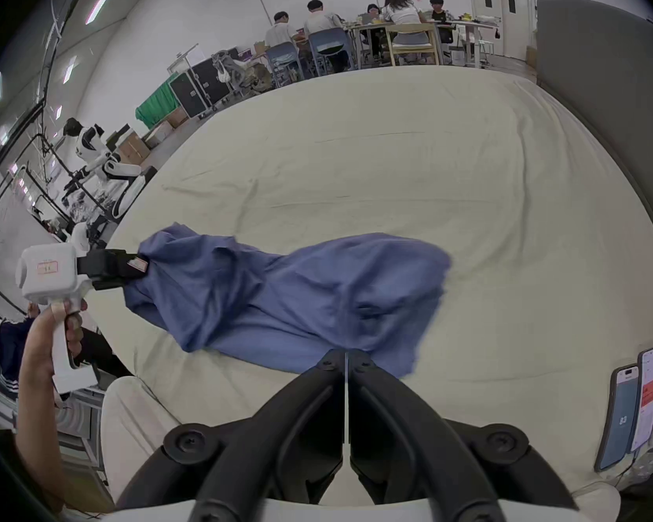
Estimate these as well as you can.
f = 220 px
**Question:** Range to pixel x=449, y=347?
**Answer:** 206 millimetres

**Question:** What's the range from the camera to pixel x=239, y=175?
**Answer:** 530 millimetres

**Question:** Please identify which of pixel x=238, y=150 and pixel x=445, y=120 is nearest the camera.
**Answer:** Pixel x=445, y=120

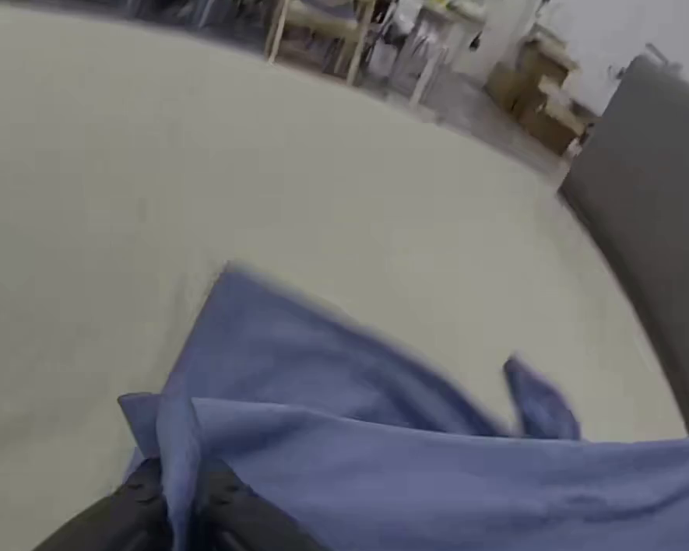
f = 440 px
**Question:** Range to pixel x=536, y=162?
**Answer:** 4055 millimetres

**Question:** What's the range from the camera to pixel x=174, y=320?
**Answer:** 378 millimetres

**Question:** Please identify which of pixel x=144, y=162 and pixel x=548, y=222 is nearest the camera.
**Answer:** Pixel x=144, y=162

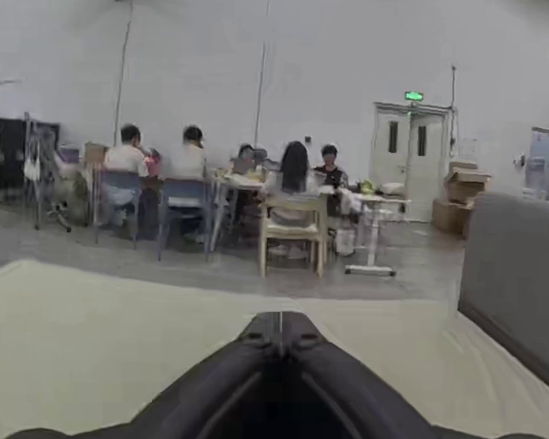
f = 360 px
**Question:** Range to pixel x=490, y=149?
**Answer:** 6071 millimetres

**Question:** What's the range from the camera to pixel x=499, y=80?
**Answer:** 5817 millimetres

**Question:** Please identify which of pixel x=459, y=196 and pixel x=93, y=395 is nearest the camera.
**Answer:** Pixel x=93, y=395

